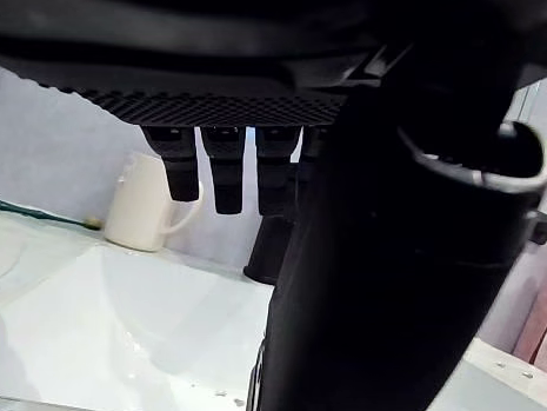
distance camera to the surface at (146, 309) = 16.5 inches.
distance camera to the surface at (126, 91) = 2.5 inches.
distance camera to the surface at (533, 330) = 26.2 inches.
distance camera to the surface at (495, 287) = 1.8 inches.
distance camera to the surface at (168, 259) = 18.3 inches.
